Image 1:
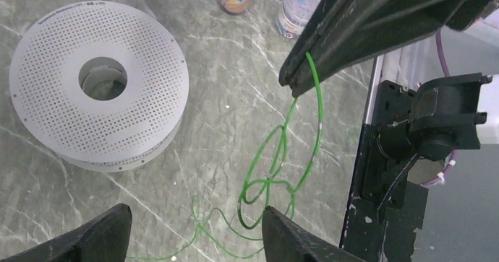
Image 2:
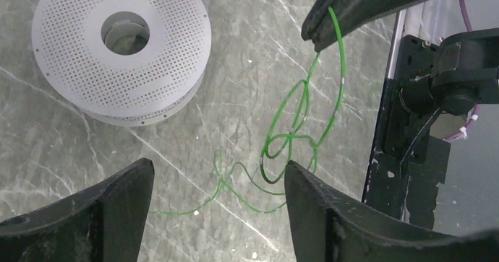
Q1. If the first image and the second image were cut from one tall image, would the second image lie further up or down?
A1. down

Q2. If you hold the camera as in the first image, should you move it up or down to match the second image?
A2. down

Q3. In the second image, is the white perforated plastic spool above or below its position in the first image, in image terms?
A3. above

